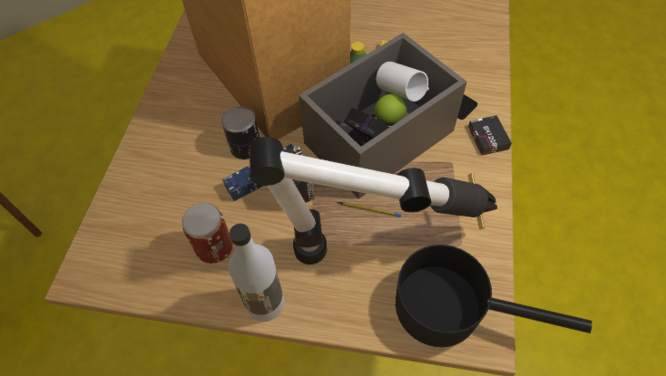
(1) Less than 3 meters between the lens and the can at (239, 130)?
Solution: yes
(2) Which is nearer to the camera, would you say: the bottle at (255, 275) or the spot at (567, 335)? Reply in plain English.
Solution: The nearer one is the bottle at (255, 275).
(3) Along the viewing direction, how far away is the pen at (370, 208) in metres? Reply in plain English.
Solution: It's roughly 1.159 meters from the lens.
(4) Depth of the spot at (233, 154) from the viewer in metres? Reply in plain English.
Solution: Somewhere near 1.241 meters.
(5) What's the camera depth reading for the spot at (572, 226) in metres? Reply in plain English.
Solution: Looks like 2.098 meters.
